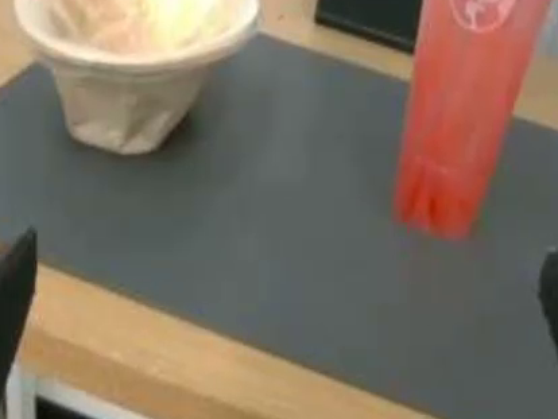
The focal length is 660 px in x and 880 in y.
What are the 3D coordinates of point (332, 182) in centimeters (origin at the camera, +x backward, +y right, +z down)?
(-48.8, 3.8, -1.4)

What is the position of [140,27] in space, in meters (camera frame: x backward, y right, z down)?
(-0.534, -0.112, -0.110)

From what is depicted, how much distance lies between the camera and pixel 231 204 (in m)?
0.435

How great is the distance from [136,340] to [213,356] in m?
0.039

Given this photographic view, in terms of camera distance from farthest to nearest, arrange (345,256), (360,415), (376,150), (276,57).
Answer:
(276,57) → (376,150) → (345,256) → (360,415)

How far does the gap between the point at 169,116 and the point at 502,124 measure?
212mm

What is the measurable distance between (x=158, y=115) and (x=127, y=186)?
42mm

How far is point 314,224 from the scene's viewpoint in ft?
1.438

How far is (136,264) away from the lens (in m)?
0.365

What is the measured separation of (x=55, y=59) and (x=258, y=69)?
0.848 feet

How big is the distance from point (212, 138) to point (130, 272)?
0.506ft

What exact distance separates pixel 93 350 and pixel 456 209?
0.826 feet

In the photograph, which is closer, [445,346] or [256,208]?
[445,346]

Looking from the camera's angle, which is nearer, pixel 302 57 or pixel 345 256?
pixel 345 256

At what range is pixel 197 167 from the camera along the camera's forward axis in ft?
1.499

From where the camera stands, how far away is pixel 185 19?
540 millimetres

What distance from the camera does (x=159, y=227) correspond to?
396 mm

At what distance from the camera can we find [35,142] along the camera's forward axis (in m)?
0.435

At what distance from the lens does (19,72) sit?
0.502 meters

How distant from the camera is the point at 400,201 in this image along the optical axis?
462mm

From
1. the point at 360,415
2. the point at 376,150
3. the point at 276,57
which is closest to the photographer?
the point at 360,415

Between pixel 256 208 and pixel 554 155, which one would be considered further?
pixel 554 155

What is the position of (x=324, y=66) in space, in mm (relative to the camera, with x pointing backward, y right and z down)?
(-656, 43, -104)
